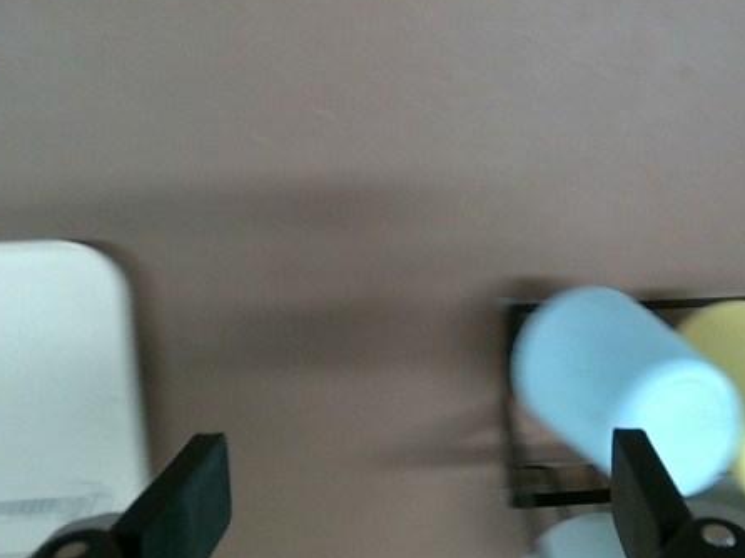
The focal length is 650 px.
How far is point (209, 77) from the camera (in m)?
0.38
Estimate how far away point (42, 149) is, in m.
0.38
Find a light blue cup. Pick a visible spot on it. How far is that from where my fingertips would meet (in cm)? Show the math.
Where the fingertips would meet: pixel (424, 442), depth ≈ 16.4 cm
Light blue cup: pixel (598, 366), depth ≈ 27.7 cm
Ahead = object depth − fingertip depth = 27.7 − 16.4 = 11.3 cm
Right of the fingertips ≈ 6.8 cm
Down from the fingertips ≈ 1.0 cm
Total distance = √(ahead² + right² + down²) = √(11.3² + 6.8² + 1.0²) = 13.2 cm
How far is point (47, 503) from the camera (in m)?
0.41
